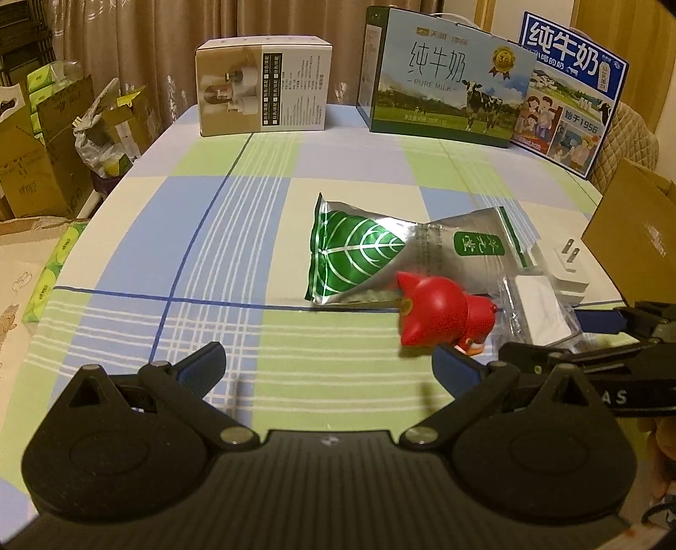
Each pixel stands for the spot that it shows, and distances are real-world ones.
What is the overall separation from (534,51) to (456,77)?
16.9 centimetres

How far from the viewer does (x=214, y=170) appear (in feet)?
1.09

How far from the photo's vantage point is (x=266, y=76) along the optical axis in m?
0.35

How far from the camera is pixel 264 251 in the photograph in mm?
251

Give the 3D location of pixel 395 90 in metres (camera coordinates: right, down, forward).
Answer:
(0.092, -0.259, 0.396)

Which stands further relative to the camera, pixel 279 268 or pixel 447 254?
pixel 279 268

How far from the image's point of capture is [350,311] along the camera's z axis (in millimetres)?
219

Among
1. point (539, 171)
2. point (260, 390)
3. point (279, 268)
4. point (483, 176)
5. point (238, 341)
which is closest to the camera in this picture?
point (260, 390)

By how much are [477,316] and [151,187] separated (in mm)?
338

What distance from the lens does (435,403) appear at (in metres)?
0.17

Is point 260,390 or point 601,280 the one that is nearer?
point 260,390

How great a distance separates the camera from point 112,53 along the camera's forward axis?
86.4cm

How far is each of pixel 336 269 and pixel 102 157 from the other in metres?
0.85

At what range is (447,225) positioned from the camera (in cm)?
22.4

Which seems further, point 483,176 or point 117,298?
point 483,176

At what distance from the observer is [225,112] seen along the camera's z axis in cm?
37.2

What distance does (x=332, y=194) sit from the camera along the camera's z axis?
315 millimetres

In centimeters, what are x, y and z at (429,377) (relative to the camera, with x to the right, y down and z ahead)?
(6.2, 6.8, 18.7)

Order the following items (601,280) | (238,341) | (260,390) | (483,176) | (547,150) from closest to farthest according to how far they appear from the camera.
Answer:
(260,390), (238,341), (601,280), (483,176), (547,150)

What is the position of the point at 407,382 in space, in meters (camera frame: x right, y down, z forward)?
(0.047, 0.069, 0.184)

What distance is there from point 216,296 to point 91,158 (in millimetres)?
805

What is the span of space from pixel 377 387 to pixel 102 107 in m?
0.99

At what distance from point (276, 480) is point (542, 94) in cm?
65.9
